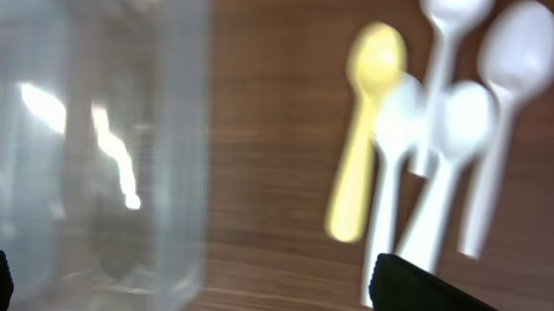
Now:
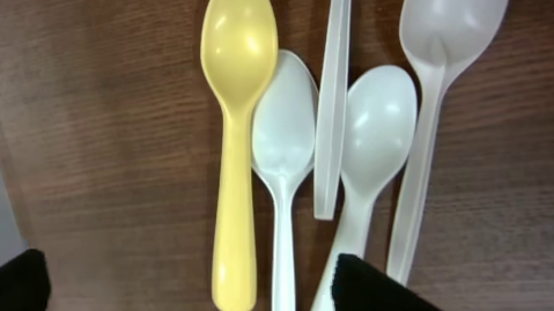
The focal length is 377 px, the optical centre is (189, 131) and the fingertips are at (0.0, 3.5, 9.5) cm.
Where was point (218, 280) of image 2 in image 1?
[332, 214]
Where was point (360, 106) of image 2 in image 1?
[453, 105]
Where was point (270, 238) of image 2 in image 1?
[377, 186]
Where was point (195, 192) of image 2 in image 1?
[329, 152]
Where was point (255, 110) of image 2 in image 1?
[380, 100]
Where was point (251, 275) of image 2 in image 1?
[360, 209]
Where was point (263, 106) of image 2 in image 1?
[386, 99]
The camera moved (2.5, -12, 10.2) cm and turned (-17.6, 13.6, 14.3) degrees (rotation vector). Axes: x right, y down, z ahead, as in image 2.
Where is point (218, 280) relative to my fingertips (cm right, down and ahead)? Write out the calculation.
Same point in image 1: (332, 214)
Lens distortion: small
Corrected for the turn = (332, 214) rotated by (17.6, -13.6, -14.3) degrees = (237, 71)
Disparity in y = 71 - 280 = -209 px
Pixels from centre = 71 - 131 = -60 px
Depth = (focal length * move down - pixels from centre * move ahead) / disparity = (377 * (-12) - (-60) * 10.2) / (-209) = (-4524 - (-612)) / (-209) = -3912 / (-209) = 18.7 cm
Right of the camera = (x - centre x) * depth / focal length = (218 - 189) * 18.7 / 377 = 1.4 cm
Down from the camera = (y - centre y) * depth / focal length = (280 - 131) * 18.7 / 377 = 7.4 cm
From the fingertips = (right, down, depth) - fingertips = (1.4, 7.4, 18.7) - (0.0, 3.5, 9.5) = (1.4, 3.9, 9.2) cm
Would the fingertips close on that exact spot? no
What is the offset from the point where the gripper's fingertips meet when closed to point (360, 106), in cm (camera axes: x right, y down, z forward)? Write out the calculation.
Same point in image 1: (453, 105)
Lens distortion: small
Corrected for the turn = (453, 105) rotated by (17.6, -13.6, -14.3) degrees = (327, -60)
Disparity in y = -60 - 106 = -166 px
Pixels from centre = -60 - 131 = -191 px
Depth = (focal length * move down - pixels from centre * move ahead) / disparity = (377 * (-12) - (-191) * 10.2) / (-166) = (-4524 - (-1948.2)) / (-166) = -2575.8 / (-166) = 15.5 cm
Right of the camera = (x - centre x) * depth / focal length = (360 - 189) * 15.5 / 377 = 7.0 cm
Down from the camera = (y - centre y) * depth / focal length = (106 - 131) * 15.5 / 377 = -1.0 cm
From the fingertips = (right, down, depth) - fingertips = (7.0, -1.0, 15.5) - (0.0, 3.5, 9.5) = (7.0, -4.5, 6.0) cm
Would the fingertips close on that exact spot? no
